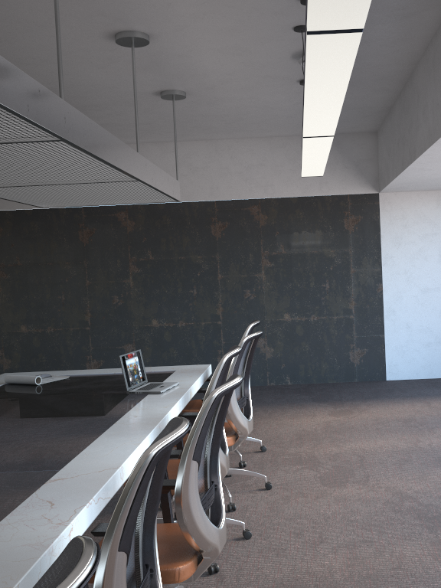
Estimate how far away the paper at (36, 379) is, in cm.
568.6
